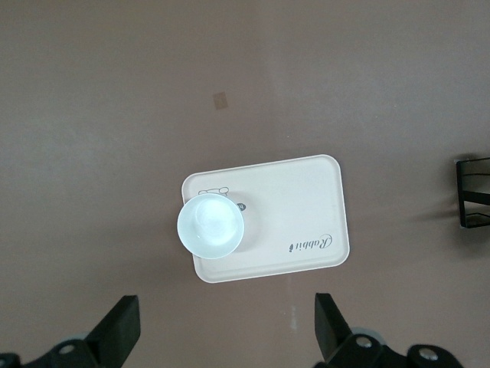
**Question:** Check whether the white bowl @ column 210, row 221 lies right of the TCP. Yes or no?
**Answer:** no

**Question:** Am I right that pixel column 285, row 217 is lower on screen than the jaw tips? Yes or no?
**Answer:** No.

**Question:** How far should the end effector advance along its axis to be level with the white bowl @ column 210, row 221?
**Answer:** Along the gripper's pointing direction, the white bowl @ column 210, row 221 lies ahead of the fingertips by 15.7 inches.

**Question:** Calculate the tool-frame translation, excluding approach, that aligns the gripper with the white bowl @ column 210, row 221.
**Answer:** The alignment correction needed for the white bowl @ column 210, row 221 in the end effector's frame is 2.4 inches to the left and 1.5 inches down.

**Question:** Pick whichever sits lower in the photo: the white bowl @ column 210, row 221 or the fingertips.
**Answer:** The fingertips are lower in the photo.

